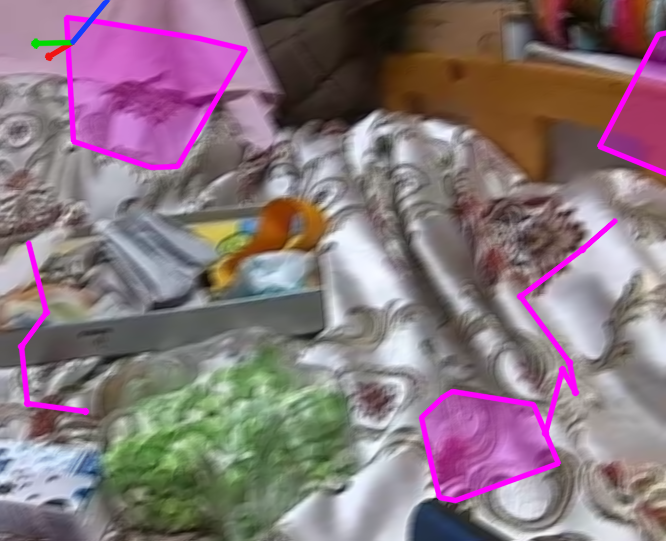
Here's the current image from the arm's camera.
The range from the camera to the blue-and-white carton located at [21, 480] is 32.9 centimeters.
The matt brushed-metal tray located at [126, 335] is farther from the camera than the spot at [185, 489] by 16.6 centimeters.
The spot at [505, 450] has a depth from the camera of 35.7 centimeters.
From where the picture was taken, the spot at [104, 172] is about 75.0 centimeters away.
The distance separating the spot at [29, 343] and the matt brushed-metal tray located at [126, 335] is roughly 8.3 centimeters.
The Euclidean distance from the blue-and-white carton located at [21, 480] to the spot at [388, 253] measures 35.3 centimeters.
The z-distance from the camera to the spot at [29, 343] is 48.4 centimeters.
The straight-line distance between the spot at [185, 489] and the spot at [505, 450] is 18.2 centimeters.
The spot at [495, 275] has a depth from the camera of 45.4 centimeters.
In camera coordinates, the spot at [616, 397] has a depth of 37.0 centimeters.
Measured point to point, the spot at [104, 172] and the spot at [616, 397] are 62.1 centimeters apart.
